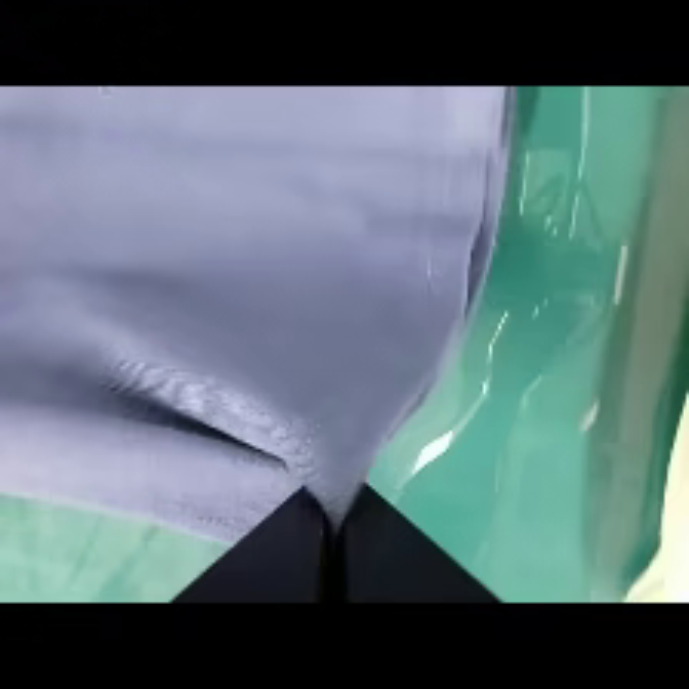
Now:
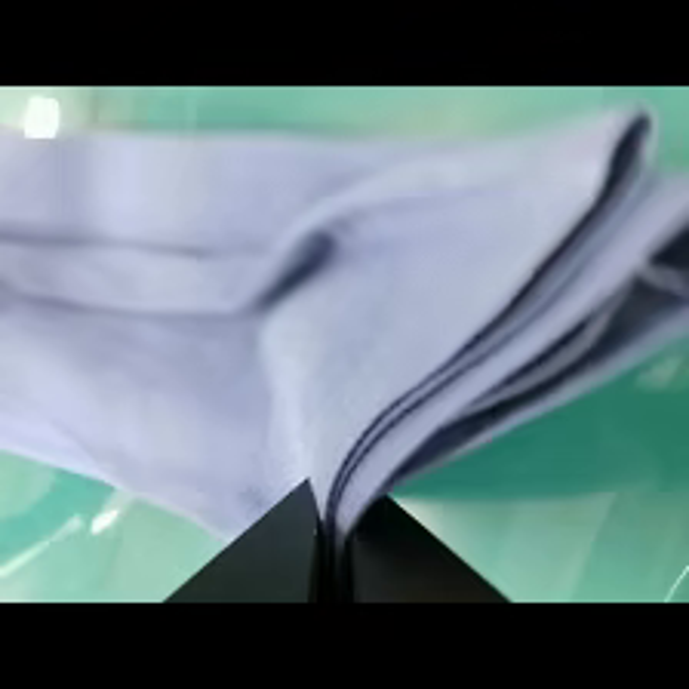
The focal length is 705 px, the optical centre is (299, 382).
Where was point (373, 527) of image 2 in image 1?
on the gripper
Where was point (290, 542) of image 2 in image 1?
on the gripper
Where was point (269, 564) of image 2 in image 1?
on the gripper
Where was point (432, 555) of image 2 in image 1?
on the gripper
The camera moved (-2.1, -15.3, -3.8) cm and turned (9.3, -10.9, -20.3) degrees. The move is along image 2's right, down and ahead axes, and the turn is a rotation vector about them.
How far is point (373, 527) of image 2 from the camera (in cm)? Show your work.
Same point in image 1: it moves with the camera, so can't triangulate
Depth ≈ 13.3 cm
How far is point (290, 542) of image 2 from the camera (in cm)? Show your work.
Same point in image 1: it moves with the camera, so can't triangulate
Depth ≈ 12.5 cm
